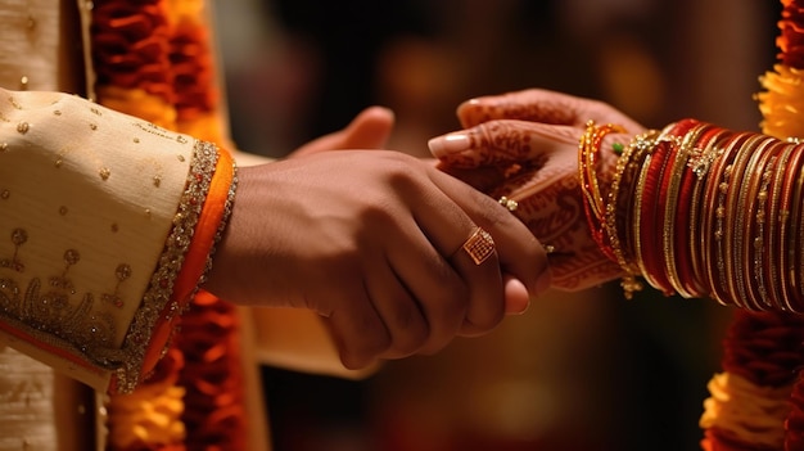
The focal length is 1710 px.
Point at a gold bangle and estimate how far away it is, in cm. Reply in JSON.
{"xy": [673, 207], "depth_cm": 72.8}
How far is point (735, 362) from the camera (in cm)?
76.2
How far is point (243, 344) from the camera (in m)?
0.911
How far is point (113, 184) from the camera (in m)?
0.684
